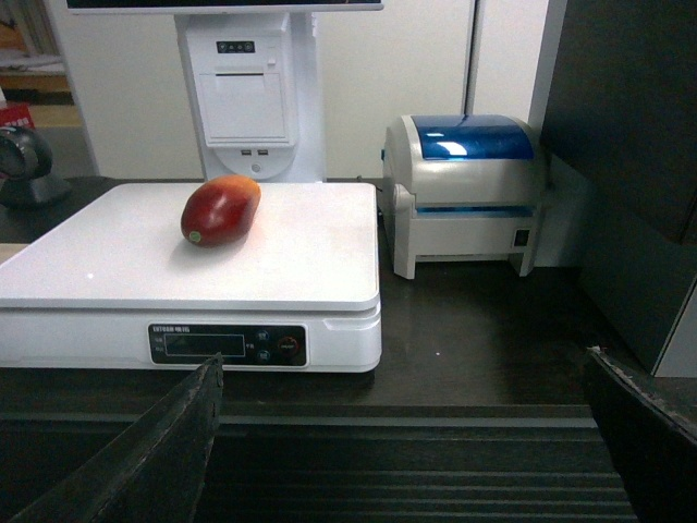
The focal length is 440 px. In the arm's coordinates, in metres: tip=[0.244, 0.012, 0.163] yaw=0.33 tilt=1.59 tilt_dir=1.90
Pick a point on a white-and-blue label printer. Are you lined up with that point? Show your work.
White-and-blue label printer: at (463, 174)
Spot straight below the gripper: below the image
Error right in the image ≈ 0.102 m
Error up in the image ≈ 0.396 m
Image right, in the arm's axes = (cos(yaw), sin(yaw)) = (cos(0.33), sin(0.33)) = (0.946, 0.324)
Image up, in the arm's axes = (-sin(yaw), cos(yaw)) = (-0.324, 0.946)
Move = error right × image right + error up × image up = 0.102 × (0.946, 0.324) + 0.396 × (-0.324, 0.946) = (-0.032, 0.408) m
New position = tip + move = (0.244, 0.012) + (-0.032, 0.408) = (0.212, 0.420) m
Length of the move = √((-0.032)² + 0.408²) = 0.409 m
Lined up (within 0.02 m)? 0.409 ≥ 0.02, so no
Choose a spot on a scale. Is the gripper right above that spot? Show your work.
Scale: at (122, 316)
Spot straight below the gripper: below the image
Error right in the image ≈ -0.204 m
Error up in the image ≈ 0.218 m
Image right, in the arm's axes = (cos(yaw), sin(yaw)) = (cos(0.33), sin(0.33)) = (0.946, 0.324)
Image up, in the arm's axes = (-sin(yaw), cos(yaw)) = (-0.324, 0.946)
Move = error right × image right + error up × image up = -0.204 × (0.946, 0.324) + 0.218 × (-0.324, 0.946) = (-0.264, 0.140) m
New position = tip + move = (0.244, 0.012) + (-0.264, 0.140) = (-0.020, 0.152) m
Length of the move = √((-0.264)² + 0.140²) = 0.299 m
Lined up (within 0.02 m)? 0.299 ≥ 0.02, so no
